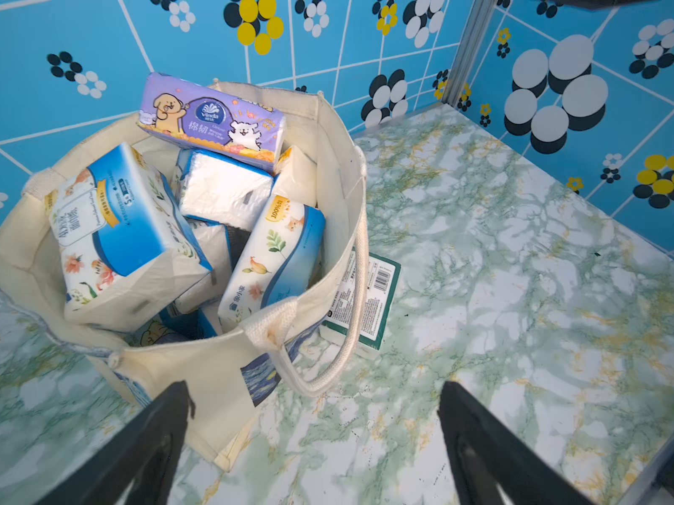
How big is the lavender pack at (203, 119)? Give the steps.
Actual size ≈ 13.7 cm
Edges: (142, 100), (281, 144)
Apparent size = √((281 − 142)² + (144 − 100)²) = 146 px
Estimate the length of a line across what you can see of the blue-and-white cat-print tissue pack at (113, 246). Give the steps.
Actual size ≈ 13.3 cm
Edges: (69, 179), (157, 312)
Apparent size = √((157 − 69)² + (312 − 179)²) = 159 px
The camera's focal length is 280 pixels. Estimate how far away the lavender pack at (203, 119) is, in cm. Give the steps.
Distance = focal length × actual size / apparent size = 280 × 13.7 / 146 = 26.3 cm
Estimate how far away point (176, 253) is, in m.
0.215
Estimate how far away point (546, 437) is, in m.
0.374
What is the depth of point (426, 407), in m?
0.396
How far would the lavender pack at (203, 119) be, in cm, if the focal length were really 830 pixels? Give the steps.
Distance = focal length × actual size / apparent size = 830 × 13.7 / 146 = 77.9 cm
